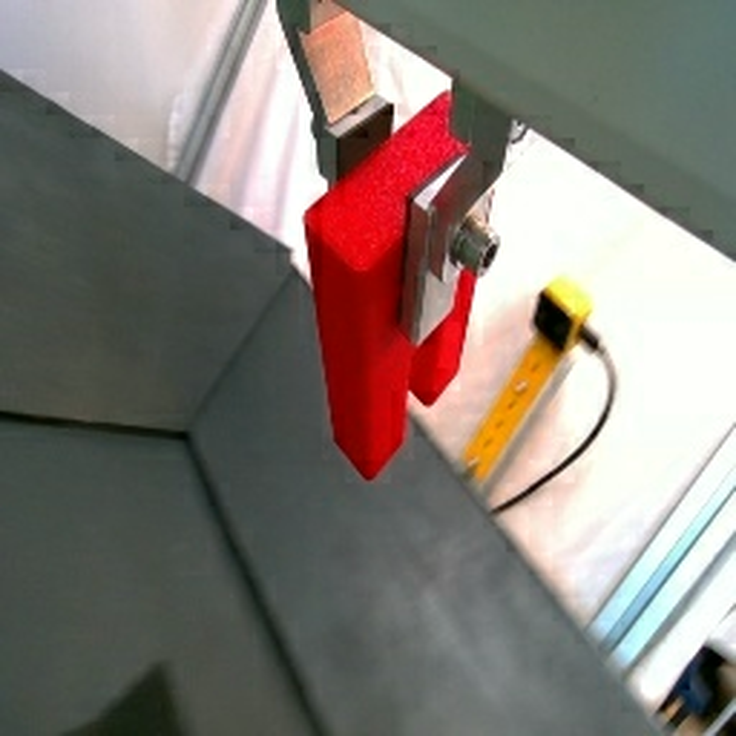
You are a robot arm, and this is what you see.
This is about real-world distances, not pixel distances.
1. Now find how far point column 214, row 366 is from point column 50, row 30.
59.4 cm
2. Quick check: how far is point column 67, row 671 from point column 633, row 564?
45.7 cm
3. I'm wondering how far point column 628, row 426 is from point column 481, row 395.
15.5 cm
4. What's the depth of point column 628, row 426 in this frame?
45.1 cm
5. Give me the depth of point column 67, row 671.
26.2 cm
6. how far away is point column 50, row 30 from the camera in this shot
73.9 cm
7. Where along the depth axis is point column 214, row 366, counting from the camera?
50.5 cm
8. What distance is point column 633, row 564 from the camera at?
41.8 cm
